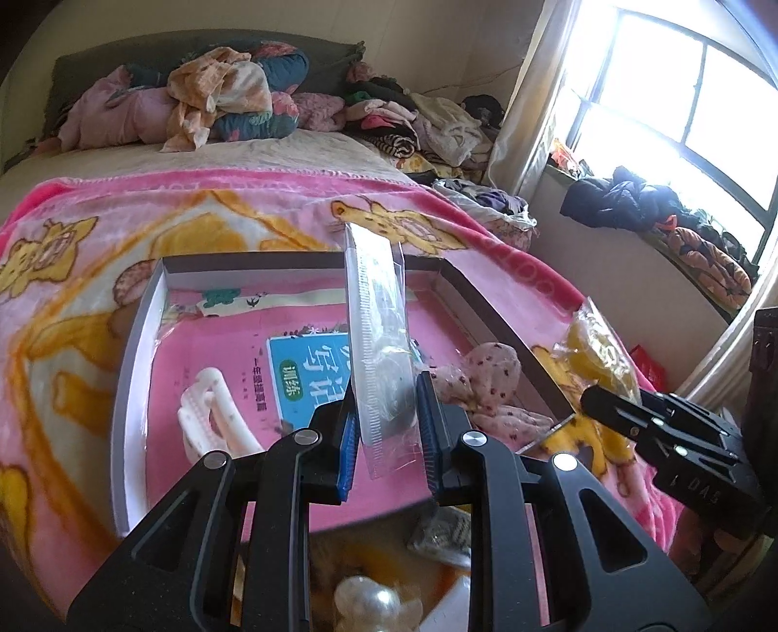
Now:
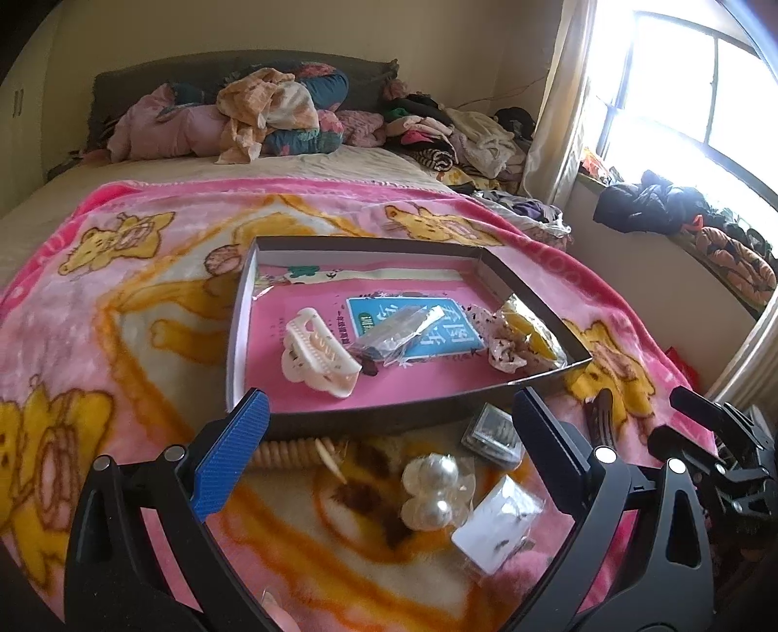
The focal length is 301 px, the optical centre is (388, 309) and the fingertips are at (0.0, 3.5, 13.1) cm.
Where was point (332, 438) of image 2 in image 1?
[244, 557]
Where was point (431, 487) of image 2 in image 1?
[366, 622]
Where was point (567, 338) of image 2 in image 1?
[545, 385]
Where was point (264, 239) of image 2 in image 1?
[172, 260]
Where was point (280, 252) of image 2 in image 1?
[192, 273]
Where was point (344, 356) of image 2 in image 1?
[249, 446]
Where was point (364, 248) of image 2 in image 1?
[294, 265]
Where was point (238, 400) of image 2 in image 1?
[132, 510]
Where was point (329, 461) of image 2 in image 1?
[239, 591]
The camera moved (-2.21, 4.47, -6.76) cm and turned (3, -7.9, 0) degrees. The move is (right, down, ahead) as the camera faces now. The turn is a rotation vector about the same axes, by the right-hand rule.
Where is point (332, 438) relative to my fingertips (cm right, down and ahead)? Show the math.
In image 1: (244, 557)
Lens distortion: too large to triangulate
Depth ≈ 16.8 cm
Right of the camera ≈ -3.4 cm
Down from the camera ≈ 7.8 cm
Offset = (right, down, depth) - fingertips = (-3.4, 7.8, 16.8) - (0.0, 3.5, 13.1) = (-3.4, 4.3, 3.7) cm
Between the fingers? no
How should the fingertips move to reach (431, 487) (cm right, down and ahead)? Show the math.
In image 1: (366, 622)
Lens distortion: too large to triangulate
Depth ≈ 13.3 cm
Right of the camera ≈ 2.2 cm
Down from the camera ≈ 9.1 cm
Offset = (right, down, depth) - fingertips = (2.2, 9.1, 13.3) - (0.0, 3.5, 13.1) = (2.2, 5.6, 0.2) cm
Between the fingers? no
